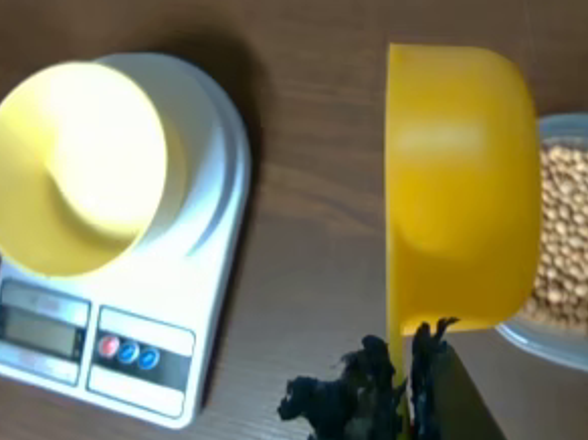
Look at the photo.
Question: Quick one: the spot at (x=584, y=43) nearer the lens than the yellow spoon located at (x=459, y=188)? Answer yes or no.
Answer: No.

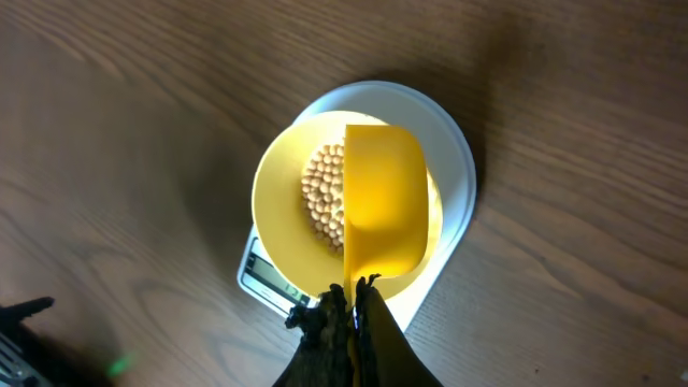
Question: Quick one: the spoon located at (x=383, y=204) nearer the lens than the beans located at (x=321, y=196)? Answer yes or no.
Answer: Yes.

